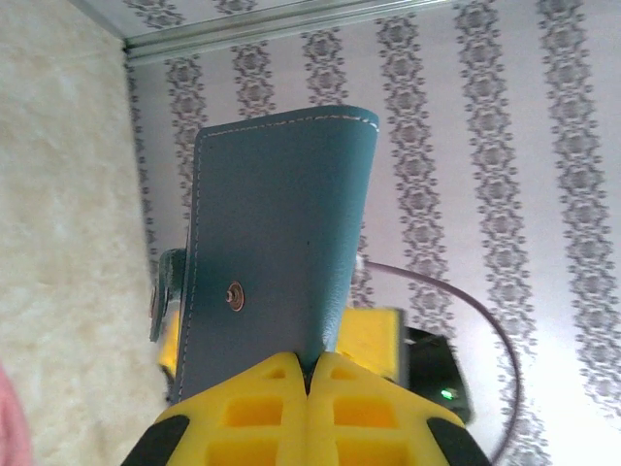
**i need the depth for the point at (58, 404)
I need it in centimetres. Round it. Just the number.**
43

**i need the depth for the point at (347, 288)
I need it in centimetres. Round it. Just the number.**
9

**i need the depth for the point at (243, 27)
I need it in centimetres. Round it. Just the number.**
72

